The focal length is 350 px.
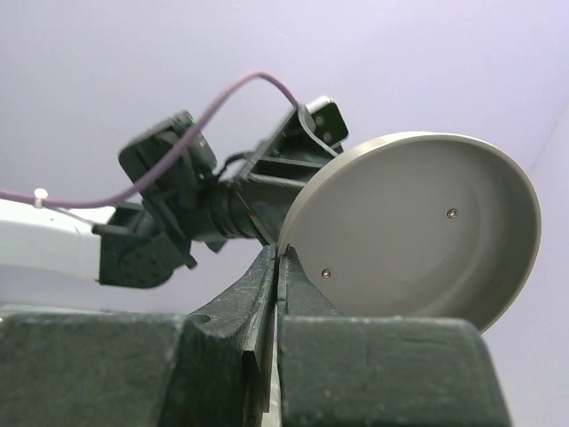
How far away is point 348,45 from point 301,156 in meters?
0.425

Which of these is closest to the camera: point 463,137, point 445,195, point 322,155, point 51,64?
point 463,137

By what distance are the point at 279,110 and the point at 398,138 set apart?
0.524 meters

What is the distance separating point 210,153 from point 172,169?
40 millimetres

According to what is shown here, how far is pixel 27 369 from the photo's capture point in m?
0.031

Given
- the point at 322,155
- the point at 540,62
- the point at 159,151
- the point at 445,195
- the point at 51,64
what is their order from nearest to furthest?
the point at 445,195
the point at 322,155
the point at 159,151
the point at 51,64
the point at 540,62

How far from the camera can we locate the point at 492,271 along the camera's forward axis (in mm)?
160

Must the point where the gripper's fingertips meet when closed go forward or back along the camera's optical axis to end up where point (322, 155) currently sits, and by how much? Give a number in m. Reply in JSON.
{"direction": "forward", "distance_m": 0.085}

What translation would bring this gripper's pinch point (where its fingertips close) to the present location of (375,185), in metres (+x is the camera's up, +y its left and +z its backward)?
(0.029, -0.040, 0.007)

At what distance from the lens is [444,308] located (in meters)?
0.172

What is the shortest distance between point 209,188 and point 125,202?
101mm

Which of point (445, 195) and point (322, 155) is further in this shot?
point (322, 155)

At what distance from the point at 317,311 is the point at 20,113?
0.678m

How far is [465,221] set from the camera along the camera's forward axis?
0.520 ft

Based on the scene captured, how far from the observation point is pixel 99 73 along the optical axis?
557mm

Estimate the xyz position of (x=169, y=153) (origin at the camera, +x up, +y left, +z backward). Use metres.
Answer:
(0.045, 0.095, -0.272)

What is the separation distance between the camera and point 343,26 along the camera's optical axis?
1.875ft

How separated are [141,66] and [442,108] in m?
0.535

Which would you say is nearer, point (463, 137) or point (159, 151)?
point (463, 137)

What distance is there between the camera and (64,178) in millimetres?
611

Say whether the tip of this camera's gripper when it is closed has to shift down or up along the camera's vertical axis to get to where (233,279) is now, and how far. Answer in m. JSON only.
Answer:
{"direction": "down", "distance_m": 0.123}

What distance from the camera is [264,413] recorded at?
8.4cm

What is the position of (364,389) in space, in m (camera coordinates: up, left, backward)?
(-0.015, -0.006, -0.030)

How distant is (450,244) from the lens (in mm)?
163

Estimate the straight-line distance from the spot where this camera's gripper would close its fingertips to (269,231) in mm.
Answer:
96

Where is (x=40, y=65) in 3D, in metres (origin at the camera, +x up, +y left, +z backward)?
(0.228, 0.390, -0.539)

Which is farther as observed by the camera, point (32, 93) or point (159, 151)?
point (32, 93)
